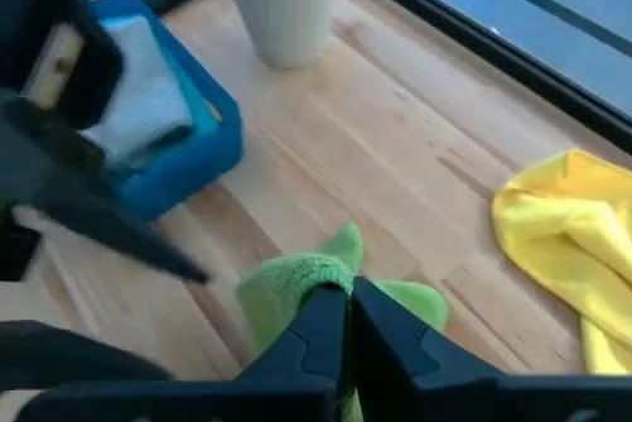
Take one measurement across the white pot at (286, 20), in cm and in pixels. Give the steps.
Actual size ≈ 9.2 cm
Opposite edges: (249, 32), (331, 32)
Apparent size = 331 - 249 = 82 px
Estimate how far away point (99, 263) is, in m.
0.382
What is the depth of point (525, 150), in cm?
40.3
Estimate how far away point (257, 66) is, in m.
0.483
